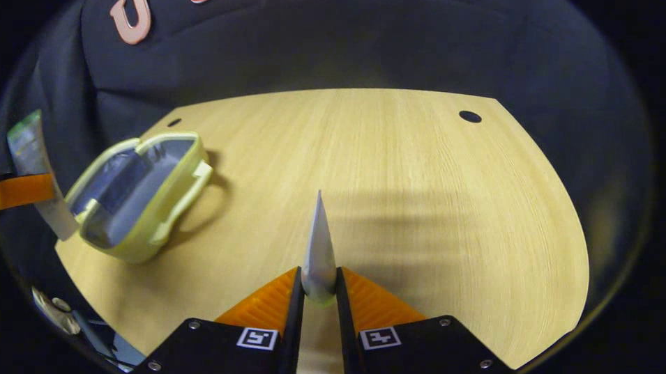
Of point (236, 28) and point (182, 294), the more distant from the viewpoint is point (236, 28).
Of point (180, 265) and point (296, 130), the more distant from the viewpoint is point (296, 130).
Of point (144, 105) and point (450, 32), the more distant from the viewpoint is point (144, 105).
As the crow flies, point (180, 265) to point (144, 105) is 807 millimeters.
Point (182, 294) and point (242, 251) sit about 116 millimeters from each other.
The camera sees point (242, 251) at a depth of 267 millimeters.
